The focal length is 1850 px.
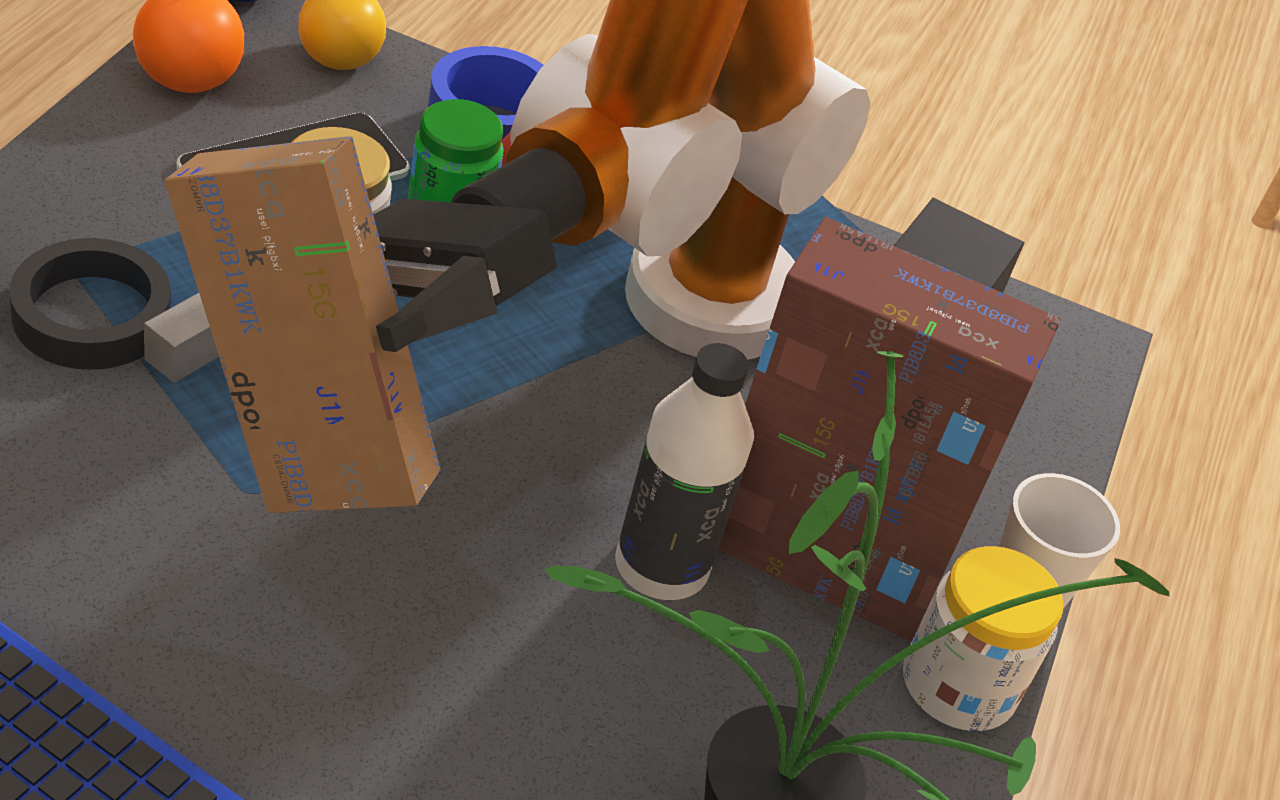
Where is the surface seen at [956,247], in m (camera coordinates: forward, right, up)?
(1.329, 0.227, 0.109)

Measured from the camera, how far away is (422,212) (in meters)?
1.021

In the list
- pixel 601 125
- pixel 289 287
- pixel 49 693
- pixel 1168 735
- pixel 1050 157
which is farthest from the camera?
pixel 1050 157

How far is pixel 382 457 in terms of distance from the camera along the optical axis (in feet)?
3.083

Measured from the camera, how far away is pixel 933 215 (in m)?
1.350

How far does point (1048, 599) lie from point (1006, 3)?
2073mm

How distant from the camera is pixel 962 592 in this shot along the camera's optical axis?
1062 mm

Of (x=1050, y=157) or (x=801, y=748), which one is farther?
(x=1050, y=157)

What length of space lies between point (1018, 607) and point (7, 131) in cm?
166.6

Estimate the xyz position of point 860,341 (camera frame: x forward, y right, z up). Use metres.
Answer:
(1.027, 0.122, 0.032)

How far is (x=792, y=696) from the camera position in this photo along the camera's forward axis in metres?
1.108

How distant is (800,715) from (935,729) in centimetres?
20.6

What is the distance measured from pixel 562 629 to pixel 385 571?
0.370ft

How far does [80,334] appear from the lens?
117.6cm

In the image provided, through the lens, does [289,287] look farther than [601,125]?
No

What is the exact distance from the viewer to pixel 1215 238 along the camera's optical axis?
103.24 inches

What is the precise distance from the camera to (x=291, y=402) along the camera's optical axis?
3.075 ft
